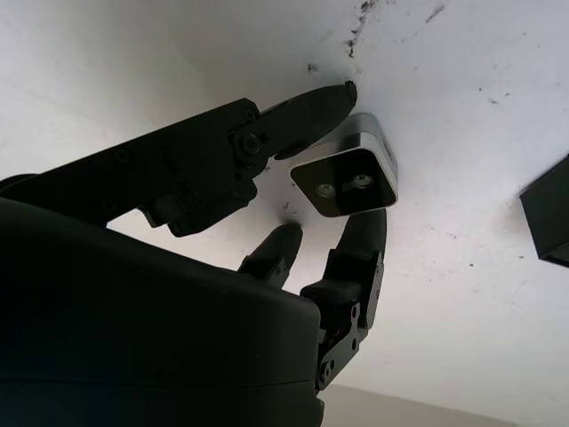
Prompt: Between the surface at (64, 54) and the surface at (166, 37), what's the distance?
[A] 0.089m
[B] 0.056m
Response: B

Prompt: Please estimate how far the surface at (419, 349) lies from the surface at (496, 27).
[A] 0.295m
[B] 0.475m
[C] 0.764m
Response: A

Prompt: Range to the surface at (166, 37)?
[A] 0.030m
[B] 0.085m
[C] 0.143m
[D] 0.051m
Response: C

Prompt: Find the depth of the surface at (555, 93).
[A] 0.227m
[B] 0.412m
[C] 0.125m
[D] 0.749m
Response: C

